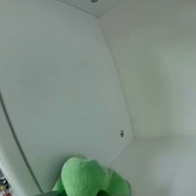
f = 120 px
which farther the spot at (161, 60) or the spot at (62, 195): the spot at (161, 60)
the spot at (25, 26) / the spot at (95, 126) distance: 16.3 cm
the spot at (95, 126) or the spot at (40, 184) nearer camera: the spot at (40, 184)
